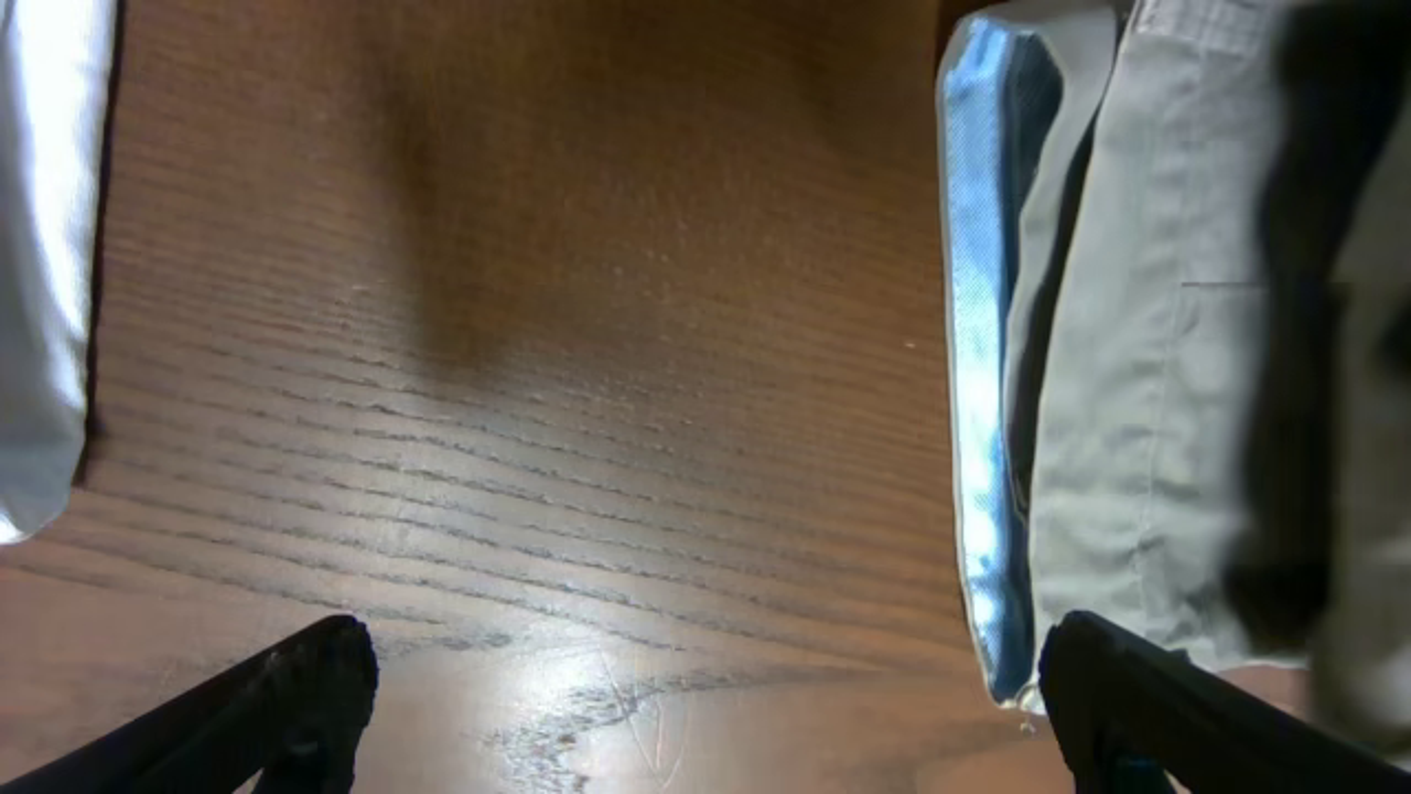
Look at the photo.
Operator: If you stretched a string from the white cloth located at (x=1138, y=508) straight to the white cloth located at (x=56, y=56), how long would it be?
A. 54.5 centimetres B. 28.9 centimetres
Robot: B
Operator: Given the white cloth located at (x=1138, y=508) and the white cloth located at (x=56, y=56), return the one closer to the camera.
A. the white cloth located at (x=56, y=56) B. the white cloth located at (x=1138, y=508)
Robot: A
